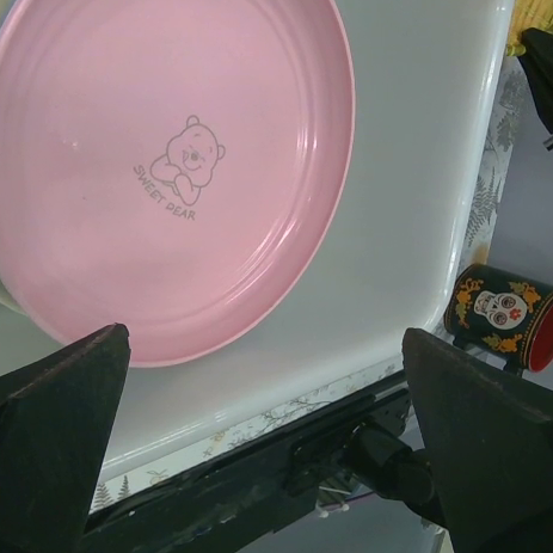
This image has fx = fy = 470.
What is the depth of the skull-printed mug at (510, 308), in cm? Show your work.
Physical span ≈ 9.4 cm
Edge pixels: (496, 354), (521, 278)
Span in pixels = √((521 - 496)² + (354 - 278)²) = 80 px
Distance from the camera = focal length · physical span / span in pixels = 470 · 9.4 / 80 = 55.2 cm
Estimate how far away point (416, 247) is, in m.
0.325
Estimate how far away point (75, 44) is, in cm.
16.8
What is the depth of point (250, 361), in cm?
26.0
